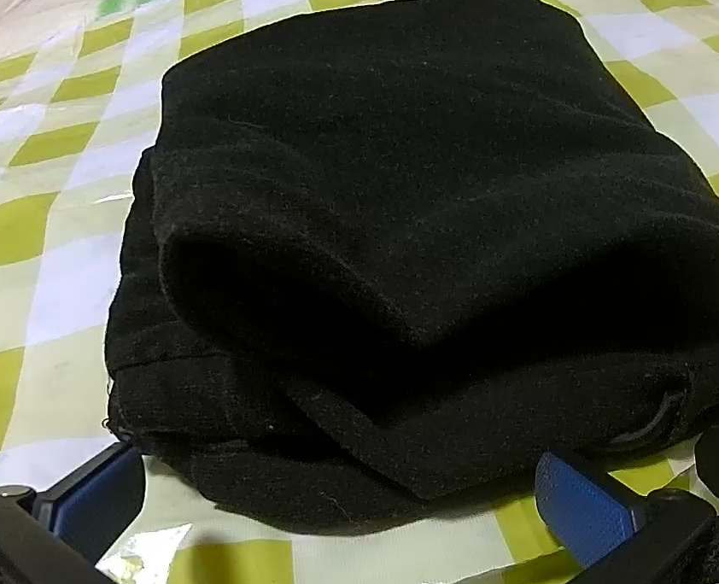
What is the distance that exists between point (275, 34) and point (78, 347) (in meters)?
0.17

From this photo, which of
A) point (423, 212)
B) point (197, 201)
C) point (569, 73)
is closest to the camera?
point (197, 201)

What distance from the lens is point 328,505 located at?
17.8cm

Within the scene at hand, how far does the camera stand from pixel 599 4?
0.40 metres

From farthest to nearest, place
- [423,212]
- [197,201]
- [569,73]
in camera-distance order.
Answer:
[569,73] > [423,212] > [197,201]

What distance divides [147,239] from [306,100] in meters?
0.08

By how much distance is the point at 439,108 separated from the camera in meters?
0.23

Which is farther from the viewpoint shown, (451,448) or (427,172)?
(427,172)

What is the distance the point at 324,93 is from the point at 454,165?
6.0 cm

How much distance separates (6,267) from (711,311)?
1.065 ft

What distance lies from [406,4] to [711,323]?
0.22 metres

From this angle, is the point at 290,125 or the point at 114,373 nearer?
the point at 114,373

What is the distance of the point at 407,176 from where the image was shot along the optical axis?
21.8 centimetres

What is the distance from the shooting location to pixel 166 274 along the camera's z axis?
0.16m

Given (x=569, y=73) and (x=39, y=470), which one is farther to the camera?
(x=569, y=73)

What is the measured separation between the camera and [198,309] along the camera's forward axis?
0.549 feet

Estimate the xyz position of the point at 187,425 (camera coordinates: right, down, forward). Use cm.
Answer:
(-5.3, 4.1, 18.8)

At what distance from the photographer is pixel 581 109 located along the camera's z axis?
0.24m

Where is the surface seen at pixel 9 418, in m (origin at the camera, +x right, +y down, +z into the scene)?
(-0.147, 0.053, 0.238)

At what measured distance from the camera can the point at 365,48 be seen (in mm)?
267

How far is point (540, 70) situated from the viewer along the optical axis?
26.0 centimetres

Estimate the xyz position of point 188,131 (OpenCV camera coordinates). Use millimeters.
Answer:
(-63, -59, 225)

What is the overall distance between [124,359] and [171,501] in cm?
5.0
